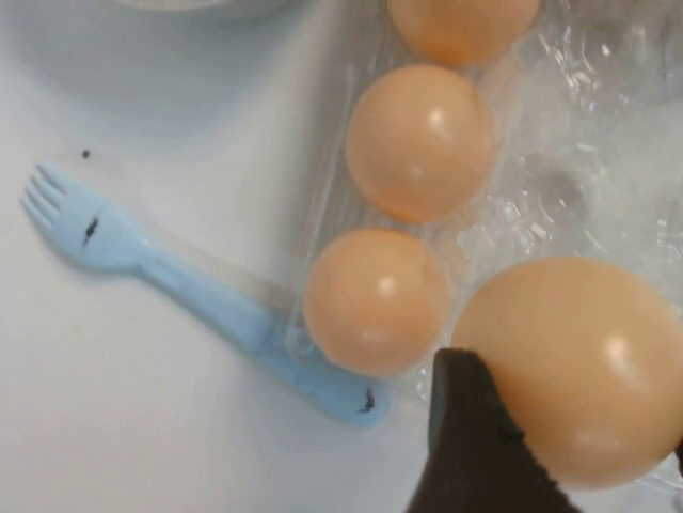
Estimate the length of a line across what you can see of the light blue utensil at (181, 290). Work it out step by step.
Actual size ≈ 16.8 cm
Edges: (27, 187), (376, 421)
Size in the image = sqrt((376 - 27)^2 + (421 - 187)^2) = 420 px
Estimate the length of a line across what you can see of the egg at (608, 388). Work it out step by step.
Actual size ≈ 4.4 cm
Edges: (518, 266), (661, 459)
Size in the image = sqrt((661 - 518)^2 + (459 - 266)^2) = 240 px
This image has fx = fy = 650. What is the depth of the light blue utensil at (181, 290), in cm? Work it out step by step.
Distance = focal length * actual size / size in the image = 650 * 16.8 / 420 = 26.0 cm
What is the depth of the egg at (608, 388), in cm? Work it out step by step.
Distance = focal length * actual size / size in the image = 650 * 4.4 / 240 = 11.9 cm
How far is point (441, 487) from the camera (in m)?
0.069
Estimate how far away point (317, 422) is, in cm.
25.0
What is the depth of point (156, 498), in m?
0.265
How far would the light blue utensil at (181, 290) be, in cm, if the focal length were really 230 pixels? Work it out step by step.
Distance = focal length * actual size / size in the image = 230 * 16.8 / 420 = 9.2 cm
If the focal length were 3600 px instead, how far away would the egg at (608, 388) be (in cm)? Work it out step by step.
Distance = focal length * actual size / size in the image = 3600 * 4.4 / 240 = 66.0 cm
